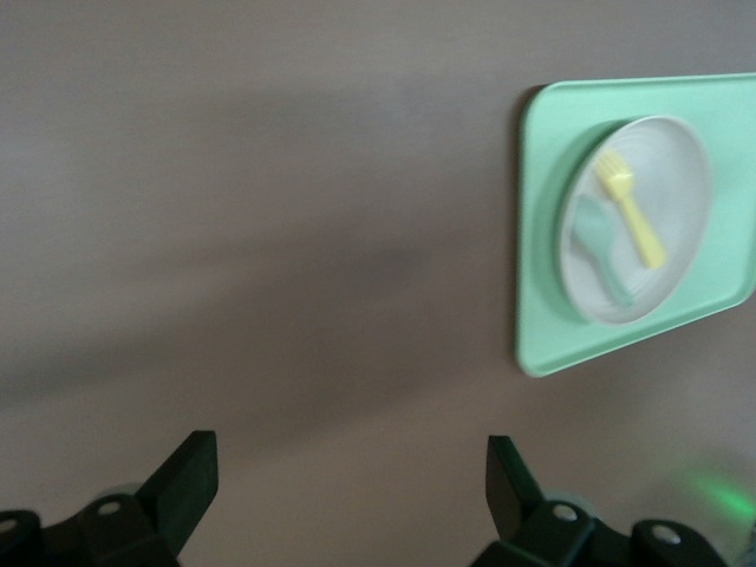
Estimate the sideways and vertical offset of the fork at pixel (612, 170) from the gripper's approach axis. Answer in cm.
It's 22.0 centimeters to the right and 14.7 centimeters up.
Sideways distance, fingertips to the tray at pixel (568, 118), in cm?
I'd say 16.8 centimeters to the right.
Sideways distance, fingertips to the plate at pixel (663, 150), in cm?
I'd say 28.6 centimeters to the right.
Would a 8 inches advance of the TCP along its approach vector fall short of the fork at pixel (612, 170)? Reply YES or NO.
YES
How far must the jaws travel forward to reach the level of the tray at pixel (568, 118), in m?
0.239 meters.
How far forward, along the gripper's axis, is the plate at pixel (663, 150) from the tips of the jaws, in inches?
That'd be 11.7 inches.
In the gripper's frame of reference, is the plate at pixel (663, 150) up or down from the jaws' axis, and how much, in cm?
It's 17.2 centimeters up in the gripper's frame.
